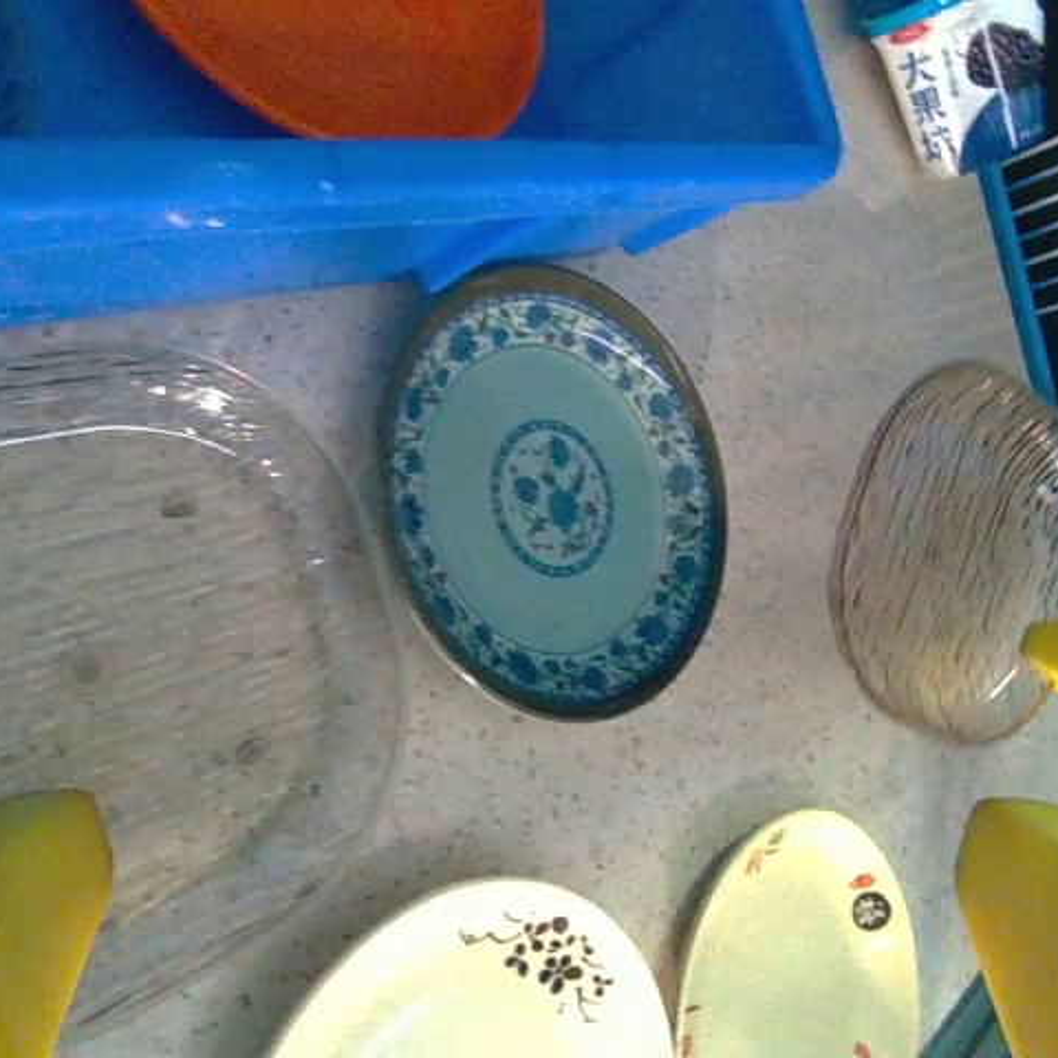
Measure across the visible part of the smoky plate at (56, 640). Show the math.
Real size ≈ 15.9 cm
Edges: (86, 347), (125, 1013)
Size in pixels = √((125 − 86)² + (1013 − 347)²) = 667 px
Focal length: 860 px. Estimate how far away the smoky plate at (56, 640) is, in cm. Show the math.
Depth = focal length × real size / size in pixels = 860 × 15.9 / 667 = 20.5 cm
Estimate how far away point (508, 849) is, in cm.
26.8
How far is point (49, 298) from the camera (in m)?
0.186
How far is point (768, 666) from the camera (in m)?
0.360
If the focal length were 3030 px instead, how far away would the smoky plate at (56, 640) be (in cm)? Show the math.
Depth = focal length × real size / size in pixels = 3030 × 15.9 / 667 = 72.2 cm
